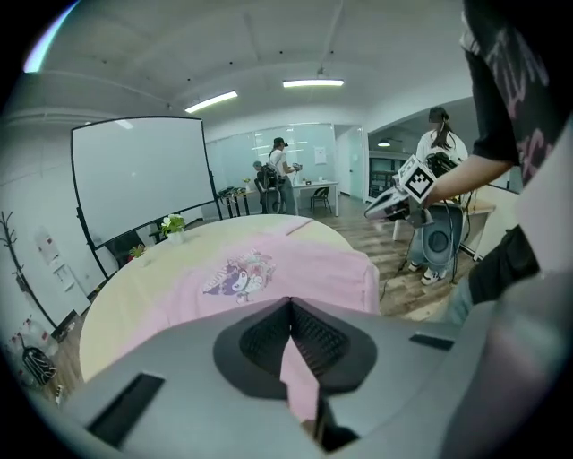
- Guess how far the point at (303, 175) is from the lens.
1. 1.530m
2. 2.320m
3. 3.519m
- 3.
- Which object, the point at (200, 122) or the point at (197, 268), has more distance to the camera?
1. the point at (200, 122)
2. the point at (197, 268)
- 1.
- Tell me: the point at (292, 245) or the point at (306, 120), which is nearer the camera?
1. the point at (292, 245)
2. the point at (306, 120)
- 1.
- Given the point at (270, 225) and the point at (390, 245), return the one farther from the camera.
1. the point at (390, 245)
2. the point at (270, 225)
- 1.
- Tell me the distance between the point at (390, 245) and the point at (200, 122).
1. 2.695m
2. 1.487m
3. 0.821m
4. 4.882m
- 1.
